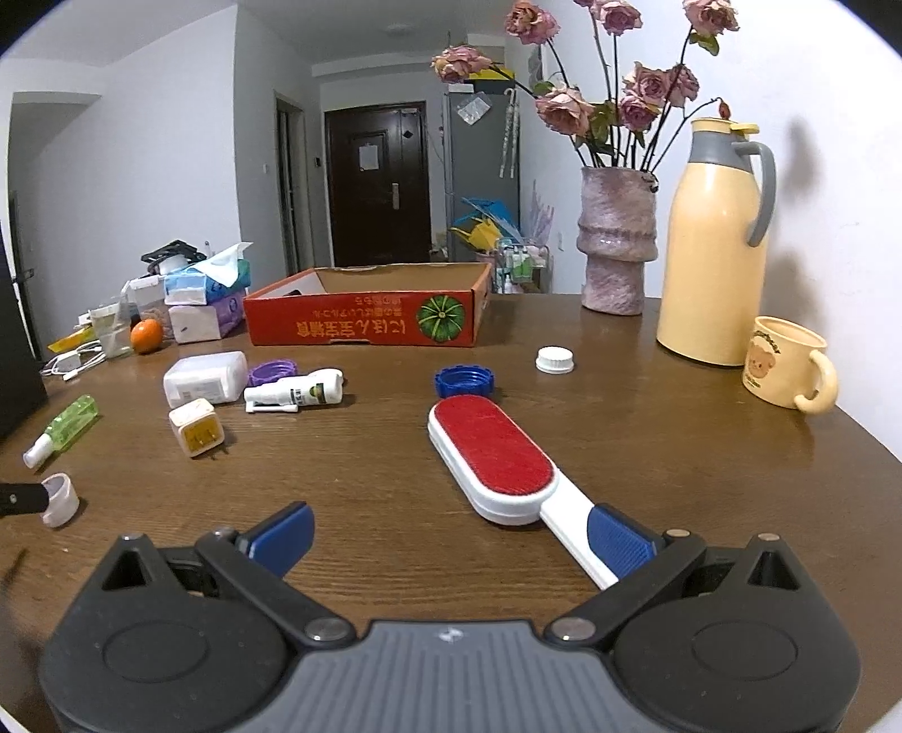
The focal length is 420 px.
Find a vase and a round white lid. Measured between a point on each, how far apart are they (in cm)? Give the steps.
Vase: pixel (618, 230), depth ≈ 55.0 cm
Round white lid: pixel (552, 360), depth ≈ 42.4 cm
Difference across the image ≈ 25.7 cm
Depth difference = 55.0 - 42.4 = 12.6 cm
Straight-line distance = sqrt(difference across the image^2 + depth difference^2) = sqrt(25.7^2 + 12.6^2) = 28.6 cm
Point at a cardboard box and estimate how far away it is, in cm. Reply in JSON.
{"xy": [383, 304], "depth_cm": 48.7}
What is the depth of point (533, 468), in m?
0.24
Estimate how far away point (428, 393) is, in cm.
39.6
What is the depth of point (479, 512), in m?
0.24
